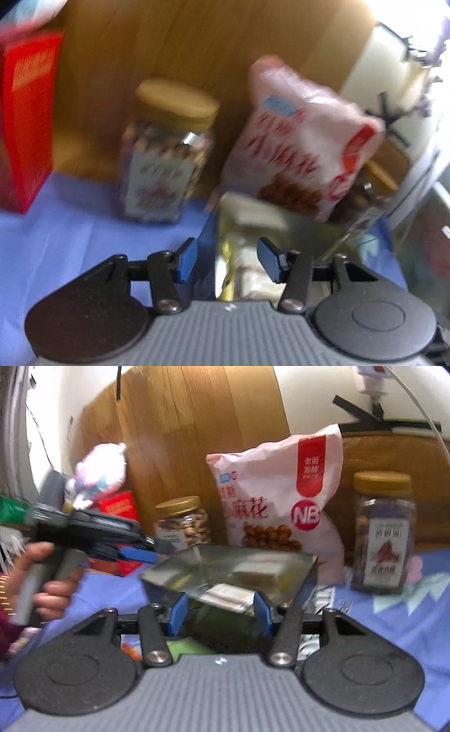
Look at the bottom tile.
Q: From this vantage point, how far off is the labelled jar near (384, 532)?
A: 20.9 centimeters
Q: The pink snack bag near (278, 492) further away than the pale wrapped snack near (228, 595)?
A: Yep
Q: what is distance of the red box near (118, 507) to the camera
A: 46.7 centimeters
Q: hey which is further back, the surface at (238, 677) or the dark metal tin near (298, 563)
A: The dark metal tin near (298, 563)
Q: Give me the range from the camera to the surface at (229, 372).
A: 29.6 centimeters
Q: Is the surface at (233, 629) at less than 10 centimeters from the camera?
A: Nope
